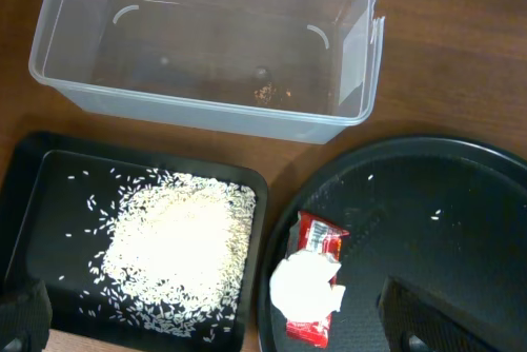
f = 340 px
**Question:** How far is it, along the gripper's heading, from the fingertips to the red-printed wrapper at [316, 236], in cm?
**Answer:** Around 19.8 cm to go.

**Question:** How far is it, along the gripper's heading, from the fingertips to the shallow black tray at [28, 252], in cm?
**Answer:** Around 22.6 cm to go.

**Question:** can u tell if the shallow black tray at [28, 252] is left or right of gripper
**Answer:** Pretty sure it's left.

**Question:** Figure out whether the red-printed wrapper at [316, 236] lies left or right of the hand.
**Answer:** Right!

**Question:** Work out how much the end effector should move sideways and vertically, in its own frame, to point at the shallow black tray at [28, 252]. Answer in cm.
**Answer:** The in-plane displacement from the gripper axis to the shallow black tray at [28, 252] amounts to 20.7 cm to the left and 16.7 cm down.

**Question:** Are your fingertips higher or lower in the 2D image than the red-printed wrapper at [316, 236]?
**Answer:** In the 2D image, the fingertips appear lower than the red-printed wrapper at [316, 236].

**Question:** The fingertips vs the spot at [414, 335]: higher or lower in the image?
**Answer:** The fingertips are higher in the image.

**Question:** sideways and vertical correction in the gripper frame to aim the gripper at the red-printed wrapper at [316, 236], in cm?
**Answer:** The gripper should go 9.5 cm to the right and 12.4 cm down.

